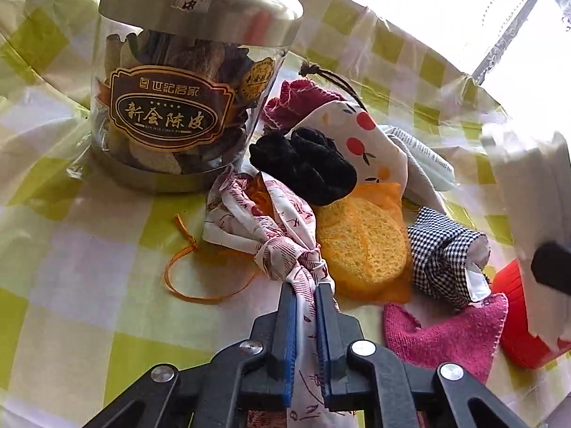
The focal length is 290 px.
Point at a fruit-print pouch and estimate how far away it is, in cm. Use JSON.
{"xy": [365, 139], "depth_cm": 24.6}
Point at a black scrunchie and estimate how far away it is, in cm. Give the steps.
Position in the image: (304, 163)
Opposite edges: (263, 132), (350, 192)
Size in the image = sqrt((350 - 263)^2 + (192 - 132)^2) = 106 px
Physical size ≈ 7.8 cm
Distance = focal length * physical size / size in the image = 290 * 7.8 / 106 = 21.3 cm
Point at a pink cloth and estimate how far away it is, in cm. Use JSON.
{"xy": [449, 332], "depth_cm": 18.1}
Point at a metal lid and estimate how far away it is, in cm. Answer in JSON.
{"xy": [202, 3], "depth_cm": 10.1}
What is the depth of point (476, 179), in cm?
43.2
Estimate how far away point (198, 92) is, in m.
0.138
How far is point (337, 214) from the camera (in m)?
0.204
